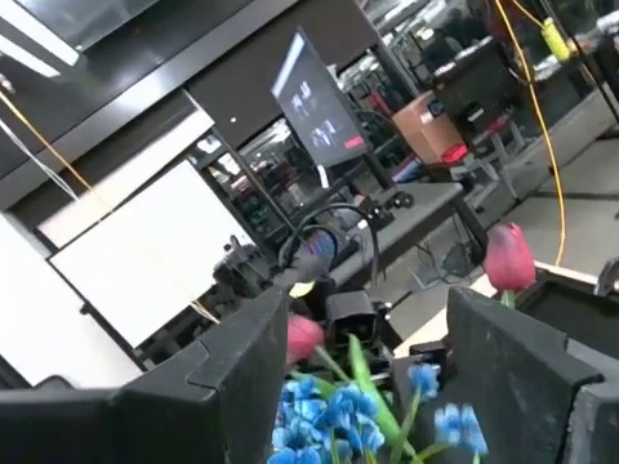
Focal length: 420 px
Prompt: ok so the surface at <480, 404> and the surface at <173, 309>, which one is further away from the camera in this shot
Response: surface at <173, 309>

Prompt: Which lies at the greater depth: the surface at <427, 124> or the surface at <405, 68>?
Response: surface at <405, 68>

Prompt: What's the length of the vector from the surface at <480, 404> to the surface at <241, 48>, in cm?
Response: 358

Prompt: What is the distance between the surface at <234, 159> and the surface at <427, 124>, measured point to point, in cm?
Response: 162

Prompt: the camera and the surface at <234, 159> less than 170 cm apart? (Y/N)
Response: N

Prompt: Say the depth of the surface at <418, 40>. (in cm)
Response: 349

